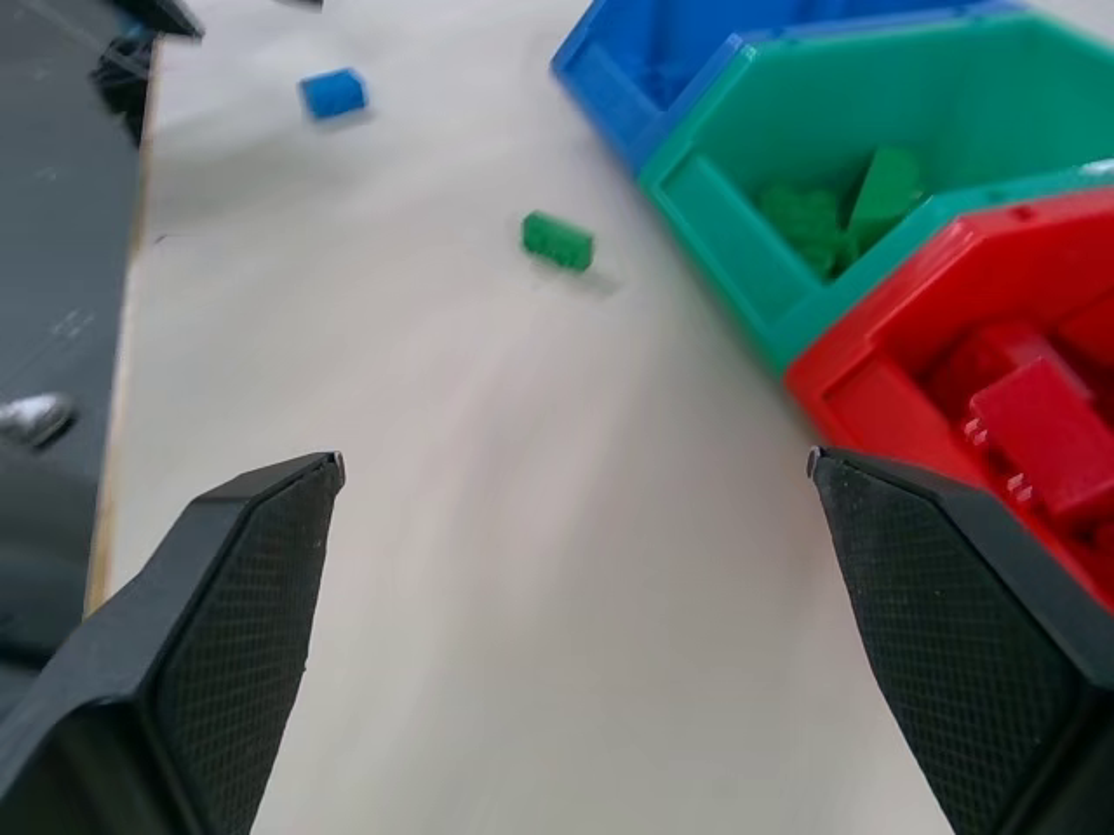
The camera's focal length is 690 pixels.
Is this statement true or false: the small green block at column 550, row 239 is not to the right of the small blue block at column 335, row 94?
false
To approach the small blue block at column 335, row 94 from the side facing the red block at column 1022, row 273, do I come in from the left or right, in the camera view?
right
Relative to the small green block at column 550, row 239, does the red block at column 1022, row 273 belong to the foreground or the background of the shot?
the foreground
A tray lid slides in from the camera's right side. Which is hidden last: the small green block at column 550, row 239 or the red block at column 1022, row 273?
the small green block
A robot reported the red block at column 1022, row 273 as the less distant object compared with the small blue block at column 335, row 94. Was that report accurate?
yes
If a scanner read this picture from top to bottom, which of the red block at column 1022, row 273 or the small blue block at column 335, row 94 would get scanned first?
the small blue block
